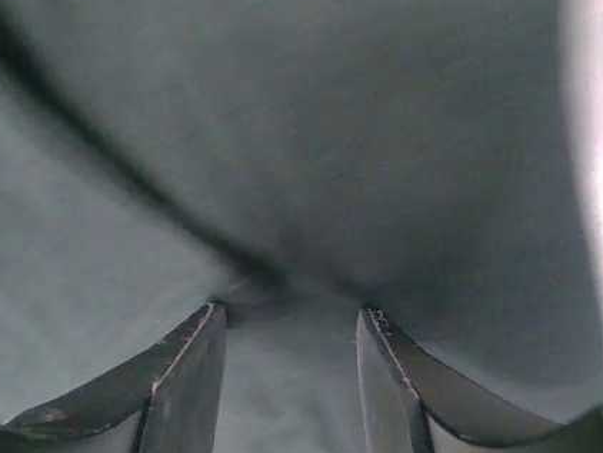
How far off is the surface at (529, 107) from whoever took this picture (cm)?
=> 10.8
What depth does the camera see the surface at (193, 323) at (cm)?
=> 12.5
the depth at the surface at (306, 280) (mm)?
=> 143
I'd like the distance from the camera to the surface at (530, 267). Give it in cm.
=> 13.0
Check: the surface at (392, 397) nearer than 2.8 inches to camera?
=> No.
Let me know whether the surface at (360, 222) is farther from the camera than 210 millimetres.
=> No.
